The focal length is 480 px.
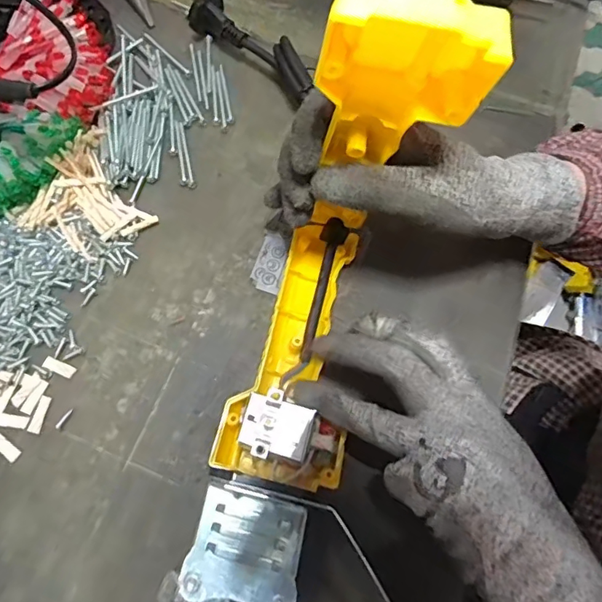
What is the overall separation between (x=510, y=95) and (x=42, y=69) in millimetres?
364

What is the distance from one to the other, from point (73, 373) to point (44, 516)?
7.9 cm

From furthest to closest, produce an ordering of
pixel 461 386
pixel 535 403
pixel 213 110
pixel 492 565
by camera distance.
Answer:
pixel 535 403 → pixel 213 110 → pixel 461 386 → pixel 492 565

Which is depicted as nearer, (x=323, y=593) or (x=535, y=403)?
(x=323, y=593)

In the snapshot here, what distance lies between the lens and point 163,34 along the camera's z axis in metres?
0.375

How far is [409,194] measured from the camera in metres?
0.246

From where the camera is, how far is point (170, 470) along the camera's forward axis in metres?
0.285

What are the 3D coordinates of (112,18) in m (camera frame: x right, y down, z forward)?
(-0.158, -0.237, 0.370)

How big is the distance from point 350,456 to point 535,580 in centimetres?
10.5

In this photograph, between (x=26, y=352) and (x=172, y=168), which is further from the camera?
(x=172, y=168)

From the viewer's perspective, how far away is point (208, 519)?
0.821 ft

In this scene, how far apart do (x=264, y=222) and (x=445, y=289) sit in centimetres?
13.3

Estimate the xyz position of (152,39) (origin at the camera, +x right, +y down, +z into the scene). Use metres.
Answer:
(-0.124, -0.217, 0.371)

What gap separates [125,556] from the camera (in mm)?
266

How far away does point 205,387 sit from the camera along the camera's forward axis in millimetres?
301

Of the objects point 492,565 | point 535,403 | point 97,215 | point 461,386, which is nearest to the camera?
point 492,565

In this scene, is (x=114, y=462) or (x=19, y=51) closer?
(x=114, y=462)

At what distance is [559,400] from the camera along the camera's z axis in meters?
0.438

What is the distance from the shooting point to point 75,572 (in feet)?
0.854

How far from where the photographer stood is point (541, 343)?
20.09 inches

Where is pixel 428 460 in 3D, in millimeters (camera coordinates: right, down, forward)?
(58, 74, 245)

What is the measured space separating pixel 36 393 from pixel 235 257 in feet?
0.498

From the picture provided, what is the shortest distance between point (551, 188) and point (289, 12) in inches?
10.69
